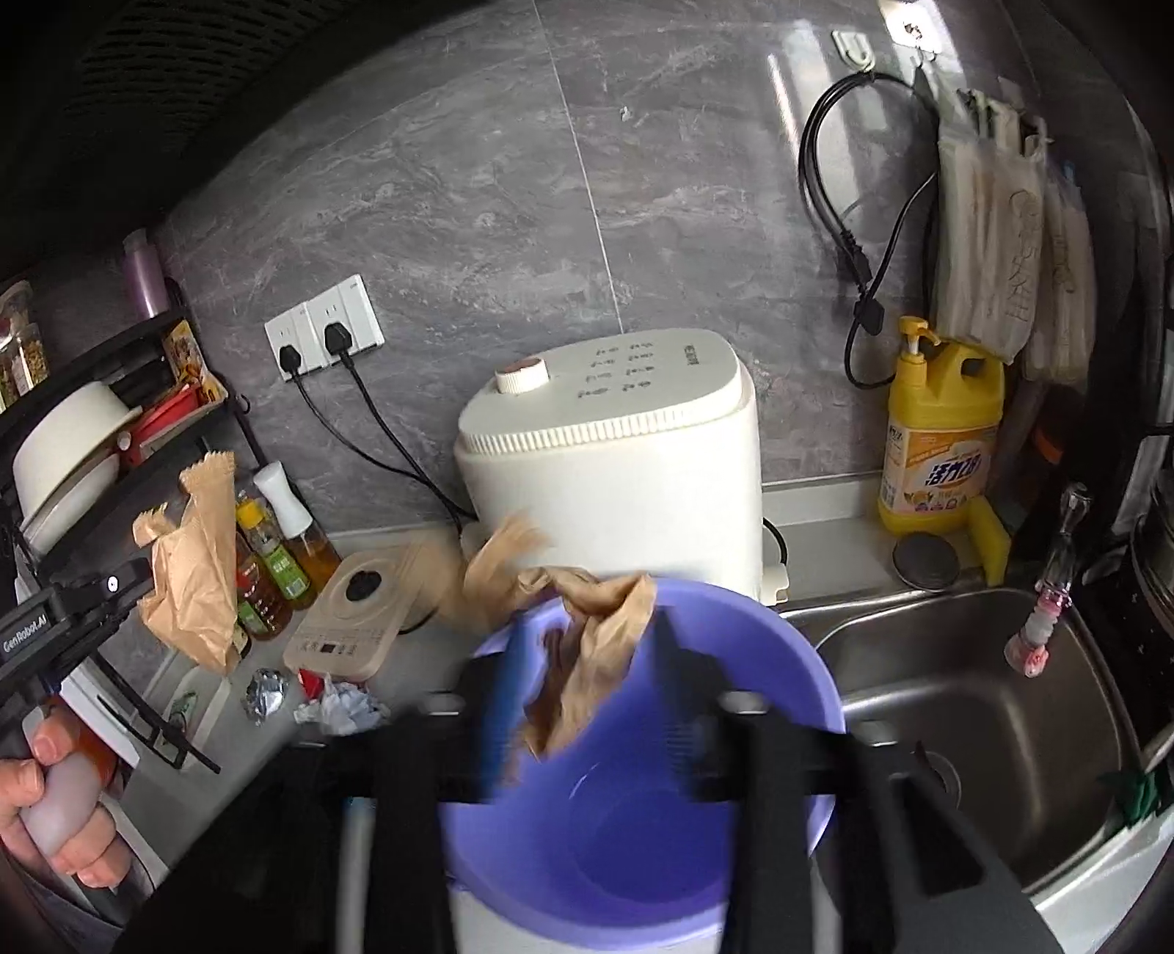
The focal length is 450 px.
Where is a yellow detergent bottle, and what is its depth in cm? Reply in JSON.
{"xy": [943, 412], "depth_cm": 32.7}
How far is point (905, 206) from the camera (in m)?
0.254
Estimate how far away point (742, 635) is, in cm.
22.2
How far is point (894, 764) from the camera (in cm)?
5.7
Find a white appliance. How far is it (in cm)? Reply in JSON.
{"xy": [625, 442], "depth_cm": 23.2}
